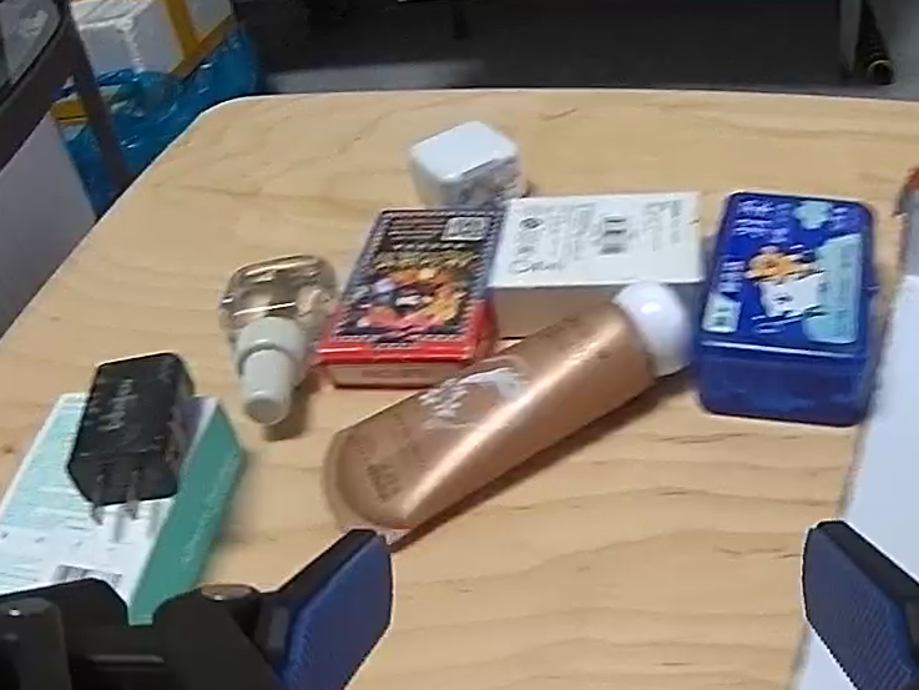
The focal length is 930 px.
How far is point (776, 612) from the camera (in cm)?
25.3
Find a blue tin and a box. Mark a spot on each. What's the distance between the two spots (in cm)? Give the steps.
Blue tin: pixel (781, 331), depth ≈ 29.4 cm
Box: pixel (566, 258), depth ≈ 34.2 cm
Gap across the image ≈ 7.5 cm
Depth gap = 34.2 - 29.4 = 4.8 cm
Total distance = √(gap across the image² + depth gap²) = √(7.5² + 4.8²) = 8.9 cm
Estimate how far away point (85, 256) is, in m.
0.427
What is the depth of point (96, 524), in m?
0.254
